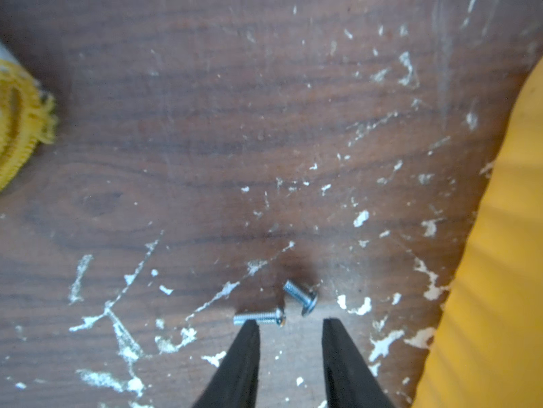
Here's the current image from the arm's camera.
**Question:** What move in the plane at right angles to the fingers makes the tool tip face the screw at 306,298 head-on?
**Answer:** right: 0.8 centimeters; up: 0.5 centimeters

**Question:** If we only count the gripper's forward direction, how far is the screw at 306,298 from the fingertips?
**Answer:** around 1.1 centimeters

